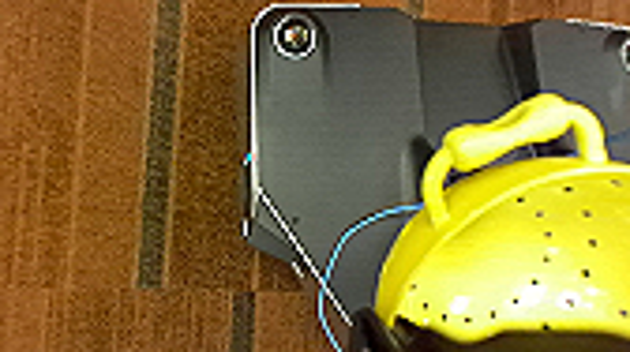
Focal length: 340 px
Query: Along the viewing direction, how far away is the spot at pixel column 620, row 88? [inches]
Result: 21.3 inches
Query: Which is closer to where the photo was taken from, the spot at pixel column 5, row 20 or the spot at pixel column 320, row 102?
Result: the spot at pixel column 320, row 102
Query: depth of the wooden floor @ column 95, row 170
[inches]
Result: 26.2 inches
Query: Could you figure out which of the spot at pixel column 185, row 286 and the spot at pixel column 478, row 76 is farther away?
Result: the spot at pixel column 185, row 286
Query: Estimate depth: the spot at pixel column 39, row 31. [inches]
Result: 25.6 inches
